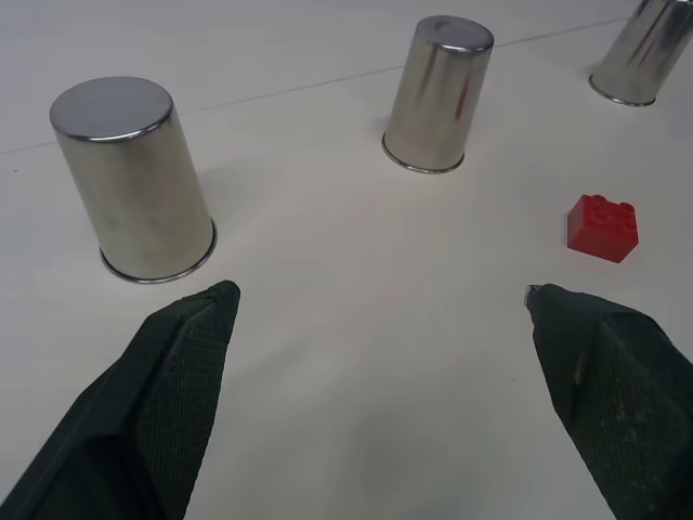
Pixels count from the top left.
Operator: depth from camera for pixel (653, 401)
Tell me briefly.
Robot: The camera is separated from pixel (653, 401) by 60 mm.
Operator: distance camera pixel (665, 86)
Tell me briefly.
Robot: Along the camera's viewing axis, pixel (665, 86) is 401 mm out.
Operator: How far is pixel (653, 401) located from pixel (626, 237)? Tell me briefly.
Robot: Pixel (653, 401) and pixel (626, 237) are 209 mm apart.
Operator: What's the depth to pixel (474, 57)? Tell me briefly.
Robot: The distance between the lens and pixel (474, 57) is 236 mm.
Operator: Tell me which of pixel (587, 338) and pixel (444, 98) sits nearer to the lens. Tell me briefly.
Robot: Measured from the camera, the closer of pixel (587, 338) and pixel (444, 98) is pixel (587, 338).
